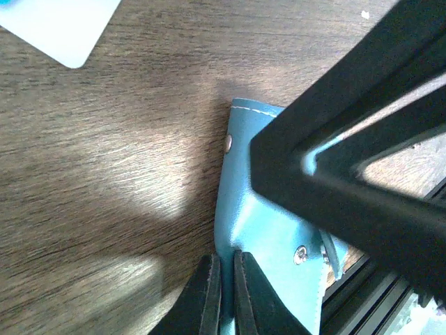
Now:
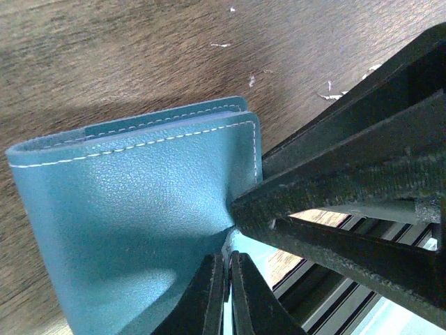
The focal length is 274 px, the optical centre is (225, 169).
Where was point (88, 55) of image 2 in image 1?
[270, 70]
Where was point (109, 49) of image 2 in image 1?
[280, 70]
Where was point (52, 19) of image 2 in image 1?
[262, 42]
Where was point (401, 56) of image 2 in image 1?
moved
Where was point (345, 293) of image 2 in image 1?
[359, 326]
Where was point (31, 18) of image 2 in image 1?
[254, 38]
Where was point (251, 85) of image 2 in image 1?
hidden
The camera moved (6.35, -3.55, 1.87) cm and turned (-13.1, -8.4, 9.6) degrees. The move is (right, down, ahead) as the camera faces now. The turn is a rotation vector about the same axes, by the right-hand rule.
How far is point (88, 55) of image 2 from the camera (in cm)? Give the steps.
In image 1: (270, 70)
Lens distortion: small
Without the rotation = (270, 70) rotated by (13.1, 8.4, -9.6) degrees = (295, -25)
Disparity in x = 295 - 88 = 207 px
Pixels from centre = 295 - 225 = 70 px
Depth = (focal length * move right - pixels from centre * move ahead) / disparity = (274 * 6.35 - 70 * 1.87) / 207 = (1739.9 - 130.9) / 207 = 1609 / 207 = 7.8 cm
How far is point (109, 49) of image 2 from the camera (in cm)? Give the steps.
In image 1: (280, 70)
Lens distortion: small
Without the rotation = (280, 70) rotated by (13.1, 8.4, -9.6) degrees = (307, -28)
Disparity in x = 307 - 109 = 198 px
Pixels from centre = 307 - 225 = 82 px
Depth = (focal length * move right - pixels from centre * move ahead) / disparity = (274 * 6.35 - 82 * 1.87) / 198 = (1739.9 - 153.34) / 198 = 1586.56 / 198 = 8.0 cm
